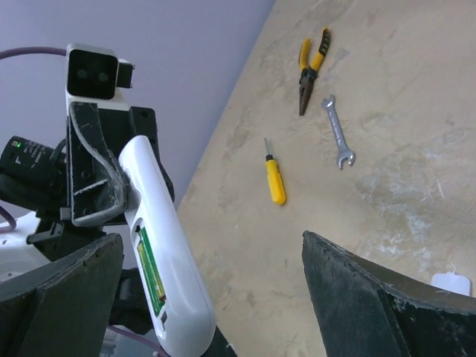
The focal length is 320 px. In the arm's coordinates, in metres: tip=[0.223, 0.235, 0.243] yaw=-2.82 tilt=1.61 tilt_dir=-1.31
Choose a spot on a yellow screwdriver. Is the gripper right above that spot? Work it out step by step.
Yellow screwdriver: at (275, 182)
Spot straight below the gripper: (465, 342)
Offset right in the picture: about -0.119 m
Offset up in the picture: about 0.262 m
Picture right, in the arm's axes = (cos(yaw), sin(yaw)) = (cos(-2.82), sin(-2.82)) = (-0.949, -0.316)
Picture up, in the arm's axes = (-sin(yaw), cos(yaw)) = (0.316, -0.949)
Move = offset right * picture right + offset up * picture up = -0.119 * (-0.949, -0.316) + 0.262 * (0.316, -0.949) = (0.196, -0.211) m
New position = tip + move = (0.223, 0.235) + (0.196, -0.211) = (0.419, 0.024) m
Distance to move = sqrt(0.196^2 + (-0.211)^2) = 0.288 m
Lined up (within 0.02 m)? 0.288 >= 0.02, so no
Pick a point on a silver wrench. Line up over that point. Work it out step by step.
Silver wrench: at (346, 154)
Spot straight below the gripper: (465, 342)
Offset right in the picture: about -0.011 m
Offset up in the picture: about 0.225 m
Picture right, in the arm's axes = (cos(yaw), sin(yaw)) = (cos(-2.82), sin(-2.82)) = (-0.949, -0.316)
Picture up, in the arm's axes = (-sin(yaw), cos(yaw)) = (0.316, -0.949)
Move = offset right * picture right + offset up * picture up = -0.011 * (-0.949, -0.316) + 0.225 * (0.316, -0.949) = (0.082, -0.210) m
New position = tip + move = (0.223, 0.235) + (0.082, -0.210) = (0.305, 0.025) m
Distance to move = sqrt(0.082^2 + (-0.210)^2) = 0.225 m
Lined up to begin with (within 0.02 m)? 0.225 >= 0.02, so no
